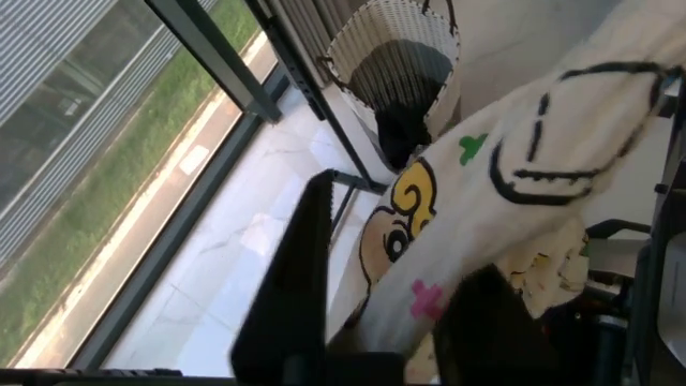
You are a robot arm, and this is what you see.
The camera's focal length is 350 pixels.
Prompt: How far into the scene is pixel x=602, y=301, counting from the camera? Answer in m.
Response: I'd say 0.750 metres.

